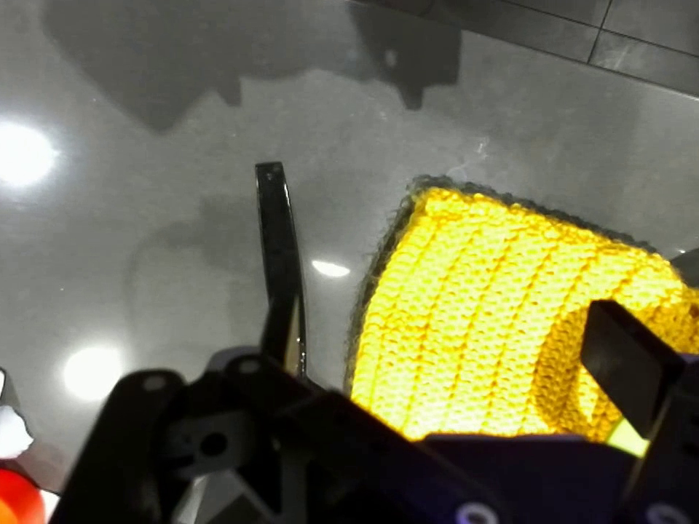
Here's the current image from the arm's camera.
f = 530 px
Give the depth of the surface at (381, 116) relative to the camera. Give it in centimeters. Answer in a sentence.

In camera coordinates, the surface at (381, 116) has a depth of 30.9 cm.

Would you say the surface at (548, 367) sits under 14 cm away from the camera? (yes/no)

no

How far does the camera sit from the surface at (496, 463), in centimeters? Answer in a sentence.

Relative to the camera, the surface at (496, 463) sits at a depth of 9.0 cm.

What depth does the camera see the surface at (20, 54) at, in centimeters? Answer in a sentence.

In this image, the depth of the surface at (20, 54) is roughly 30.0 cm.

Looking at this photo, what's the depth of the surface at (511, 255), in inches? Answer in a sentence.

The surface at (511, 255) appears at a camera distance of 12.2 in.

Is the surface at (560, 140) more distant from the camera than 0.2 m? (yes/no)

yes

